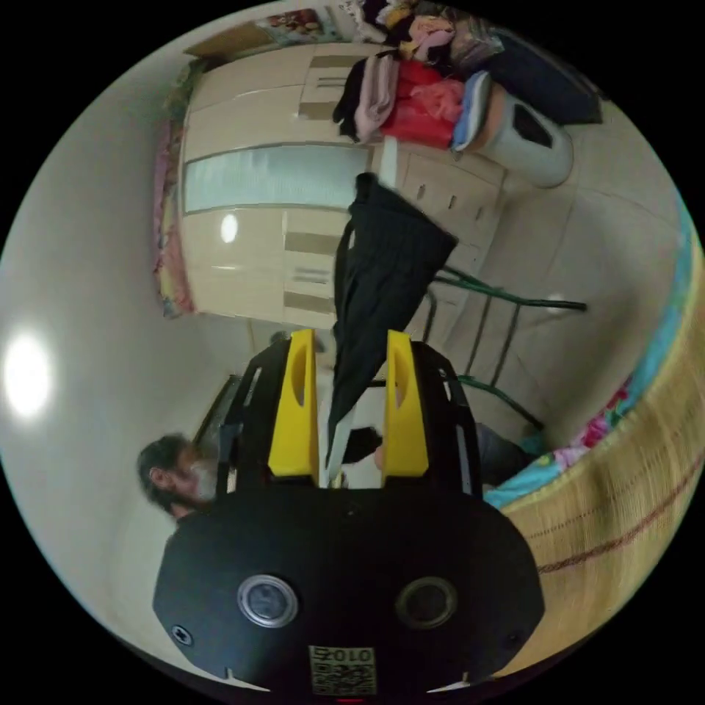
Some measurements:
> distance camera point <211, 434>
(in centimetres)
249
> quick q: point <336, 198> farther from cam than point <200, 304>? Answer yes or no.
No.
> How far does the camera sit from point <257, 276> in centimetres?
155
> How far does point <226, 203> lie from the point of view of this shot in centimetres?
114
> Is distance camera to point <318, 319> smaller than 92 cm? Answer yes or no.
No.
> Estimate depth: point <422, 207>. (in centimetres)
107
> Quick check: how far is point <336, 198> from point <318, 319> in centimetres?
101
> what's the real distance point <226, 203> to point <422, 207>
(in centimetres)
147
